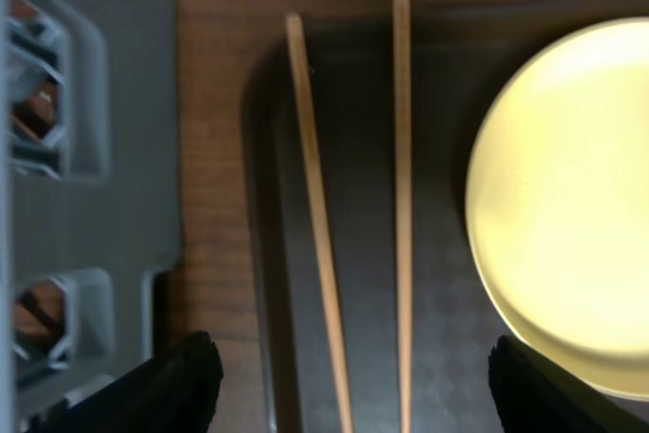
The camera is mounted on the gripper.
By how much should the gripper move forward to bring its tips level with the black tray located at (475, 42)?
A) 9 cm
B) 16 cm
B

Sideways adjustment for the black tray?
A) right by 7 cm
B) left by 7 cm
A

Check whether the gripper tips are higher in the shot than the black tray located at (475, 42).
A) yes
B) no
B

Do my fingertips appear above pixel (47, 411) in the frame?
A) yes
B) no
A

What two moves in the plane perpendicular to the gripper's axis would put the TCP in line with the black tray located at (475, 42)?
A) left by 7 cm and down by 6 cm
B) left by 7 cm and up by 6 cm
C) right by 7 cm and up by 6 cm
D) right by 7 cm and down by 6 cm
C

